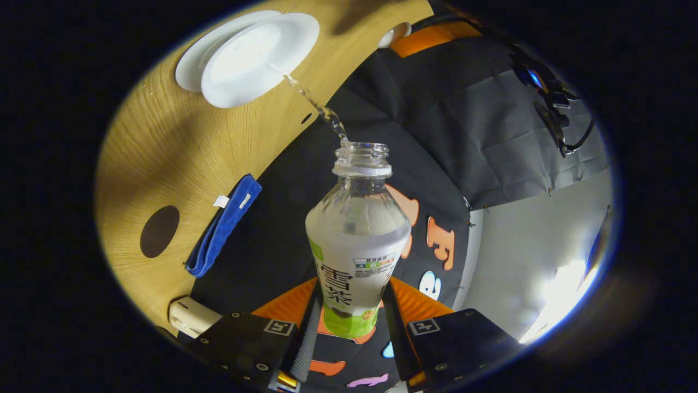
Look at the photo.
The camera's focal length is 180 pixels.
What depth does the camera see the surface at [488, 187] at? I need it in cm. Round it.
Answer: 97 centimeters
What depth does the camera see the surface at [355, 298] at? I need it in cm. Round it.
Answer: 9 centimeters
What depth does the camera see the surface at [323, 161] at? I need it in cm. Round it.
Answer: 61 centimeters
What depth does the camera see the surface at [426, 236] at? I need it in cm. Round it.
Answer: 79 centimeters
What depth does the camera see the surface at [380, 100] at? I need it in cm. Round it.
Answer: 65 centimeters
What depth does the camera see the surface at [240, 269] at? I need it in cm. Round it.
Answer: 39 centimeters
